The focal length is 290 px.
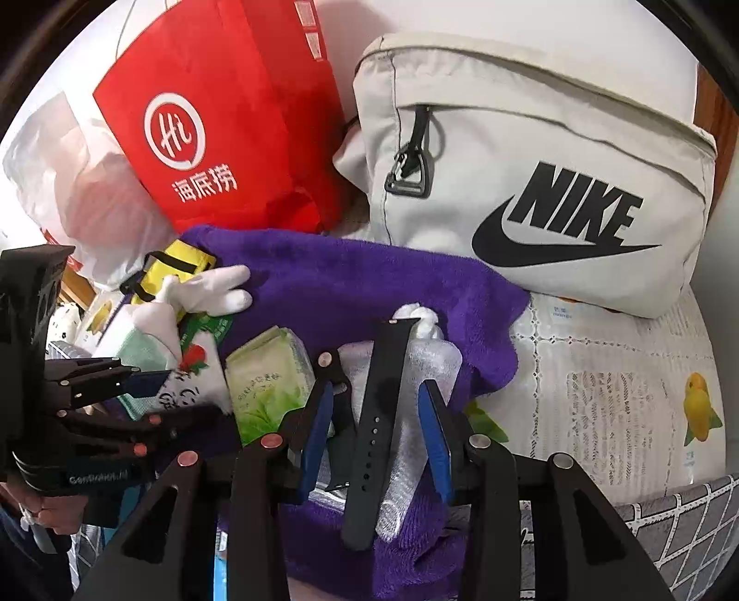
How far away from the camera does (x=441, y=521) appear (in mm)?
103

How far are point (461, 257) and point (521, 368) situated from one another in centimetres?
8.3

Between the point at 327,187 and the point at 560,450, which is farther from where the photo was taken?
the point at 327,187

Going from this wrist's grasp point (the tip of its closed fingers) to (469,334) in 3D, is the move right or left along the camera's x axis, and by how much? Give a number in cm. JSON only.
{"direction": "right", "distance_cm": 5.0}

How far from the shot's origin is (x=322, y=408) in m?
0.100

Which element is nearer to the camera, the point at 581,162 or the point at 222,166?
the point at 581,162

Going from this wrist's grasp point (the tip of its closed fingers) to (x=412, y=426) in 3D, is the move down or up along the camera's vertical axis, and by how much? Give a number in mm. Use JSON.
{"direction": "down", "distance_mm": 20}

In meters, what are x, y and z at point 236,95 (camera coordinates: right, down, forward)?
(-0.101, -0.160, 0.142)

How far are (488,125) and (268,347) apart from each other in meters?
0.193

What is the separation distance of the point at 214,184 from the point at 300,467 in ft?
0.845

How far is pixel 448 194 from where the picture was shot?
163mm

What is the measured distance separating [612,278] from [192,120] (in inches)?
13.63

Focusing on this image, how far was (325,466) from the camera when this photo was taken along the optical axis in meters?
0.146

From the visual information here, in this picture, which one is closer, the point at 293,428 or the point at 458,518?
the point at 293,428

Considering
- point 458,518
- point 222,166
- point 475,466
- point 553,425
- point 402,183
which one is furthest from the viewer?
point 222,166

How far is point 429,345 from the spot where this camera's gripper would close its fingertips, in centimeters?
3.9

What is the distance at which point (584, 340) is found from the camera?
0.548 feet

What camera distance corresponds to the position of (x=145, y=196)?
0.266 meters

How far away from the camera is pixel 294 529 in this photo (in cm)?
12.2

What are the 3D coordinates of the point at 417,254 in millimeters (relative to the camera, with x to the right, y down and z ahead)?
(29, -41, 190)

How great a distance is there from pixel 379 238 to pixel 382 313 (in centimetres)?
6.2

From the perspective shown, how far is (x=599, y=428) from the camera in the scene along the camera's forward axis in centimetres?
13.1

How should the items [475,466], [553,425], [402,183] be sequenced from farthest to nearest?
1. [402,183]
2. [553,425]
3. [475,466]

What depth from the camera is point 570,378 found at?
155 millimetres

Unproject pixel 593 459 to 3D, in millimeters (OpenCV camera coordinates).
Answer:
(137, 90, 121)

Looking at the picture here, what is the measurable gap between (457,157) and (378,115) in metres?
0.071

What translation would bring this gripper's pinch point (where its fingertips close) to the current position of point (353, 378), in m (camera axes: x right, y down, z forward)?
(-0.015, 0.002, 0.040)
